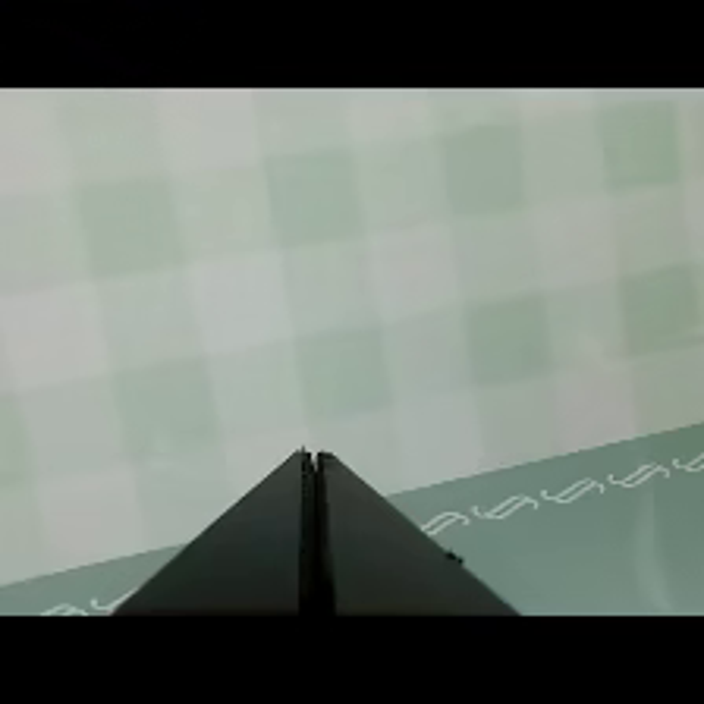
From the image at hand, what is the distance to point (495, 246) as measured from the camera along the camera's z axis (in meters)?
0.346

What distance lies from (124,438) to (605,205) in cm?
24.4

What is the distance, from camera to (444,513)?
35.0 centimetres

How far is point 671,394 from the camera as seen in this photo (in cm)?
36.8

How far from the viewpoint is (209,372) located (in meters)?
0.325

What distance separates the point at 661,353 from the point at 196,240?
227 millimetres

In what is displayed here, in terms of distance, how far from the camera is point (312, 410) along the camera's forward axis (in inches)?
13.18

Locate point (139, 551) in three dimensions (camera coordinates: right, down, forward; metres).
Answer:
(-0.081, 0.081, 0.325)

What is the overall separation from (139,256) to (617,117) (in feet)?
0.750

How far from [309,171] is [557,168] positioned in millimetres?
117

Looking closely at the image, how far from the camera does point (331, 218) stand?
330 millimetres

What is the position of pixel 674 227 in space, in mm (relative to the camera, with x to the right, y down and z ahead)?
(166, -66, 362)

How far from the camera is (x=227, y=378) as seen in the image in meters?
0.327

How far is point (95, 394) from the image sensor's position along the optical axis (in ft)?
1.038

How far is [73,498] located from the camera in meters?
0.318

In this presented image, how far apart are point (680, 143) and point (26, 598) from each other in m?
0.362

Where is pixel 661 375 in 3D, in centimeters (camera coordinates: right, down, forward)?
(16.2, 0.6, 36.6)

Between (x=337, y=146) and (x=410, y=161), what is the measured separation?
33 millimetres
